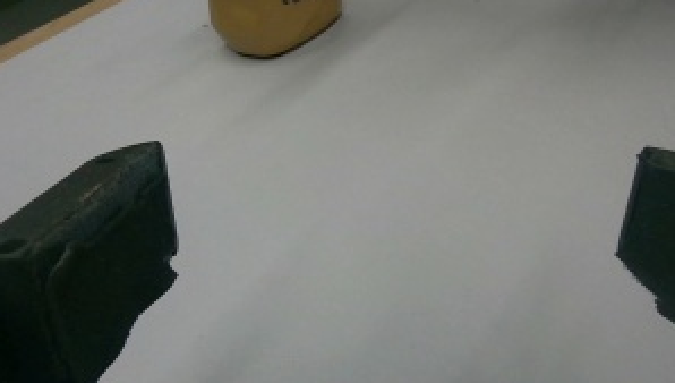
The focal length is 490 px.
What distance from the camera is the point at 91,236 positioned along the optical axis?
0.244 feet

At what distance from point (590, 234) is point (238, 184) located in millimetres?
145

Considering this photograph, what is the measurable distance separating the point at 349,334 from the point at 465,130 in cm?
11.1

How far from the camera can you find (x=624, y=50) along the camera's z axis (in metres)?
0.242

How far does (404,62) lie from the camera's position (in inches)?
10.66

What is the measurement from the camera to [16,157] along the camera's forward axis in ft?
0.902

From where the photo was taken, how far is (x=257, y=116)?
0.853 feet

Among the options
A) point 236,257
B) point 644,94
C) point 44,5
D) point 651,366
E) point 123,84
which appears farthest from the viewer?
point 44,5

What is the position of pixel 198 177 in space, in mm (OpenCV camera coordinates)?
(-65, -6, 232)

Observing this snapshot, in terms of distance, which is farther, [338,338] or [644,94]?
[644,94]

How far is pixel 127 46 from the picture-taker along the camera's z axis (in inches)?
14.04

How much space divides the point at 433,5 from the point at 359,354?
241 millimetres

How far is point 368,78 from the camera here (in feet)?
0.874

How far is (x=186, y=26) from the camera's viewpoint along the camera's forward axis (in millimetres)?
361

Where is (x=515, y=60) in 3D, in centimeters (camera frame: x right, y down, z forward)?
(9.4, -7.0, 25.4)

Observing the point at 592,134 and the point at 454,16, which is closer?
the point at 592,134

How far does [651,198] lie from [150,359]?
15.4 cm

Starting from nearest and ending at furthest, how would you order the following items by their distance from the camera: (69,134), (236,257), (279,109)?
1. (236,257)
2. (279,109)
3. (69,134)

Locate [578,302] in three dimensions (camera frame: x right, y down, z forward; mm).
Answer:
(76, 35, 150)

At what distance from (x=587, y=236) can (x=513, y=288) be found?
0.115 ft

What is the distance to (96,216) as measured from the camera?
0.249ft

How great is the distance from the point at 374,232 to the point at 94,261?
0.408 feet

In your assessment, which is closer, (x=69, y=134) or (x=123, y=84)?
(x=69, y=134)
